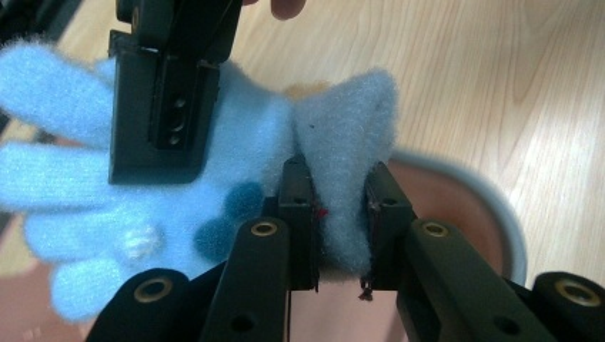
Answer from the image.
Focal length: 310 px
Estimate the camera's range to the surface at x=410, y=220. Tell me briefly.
From the lens, the surface at x=410, y=220 is about 7.5 cm away.

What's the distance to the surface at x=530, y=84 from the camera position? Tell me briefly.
The surface at x=530, y=84 sits 21.1 cm from the camera.

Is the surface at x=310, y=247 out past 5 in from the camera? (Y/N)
N.

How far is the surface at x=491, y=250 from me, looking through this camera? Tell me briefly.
From the lens, the surface at x=491, y=250 is about 18.8 cm away.

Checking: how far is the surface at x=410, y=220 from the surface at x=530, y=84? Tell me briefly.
Straight-line distance, the surface at x=410, y=220 to the surface at x=530, y=84: 20.1 cm.

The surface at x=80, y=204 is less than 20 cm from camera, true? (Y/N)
Y.

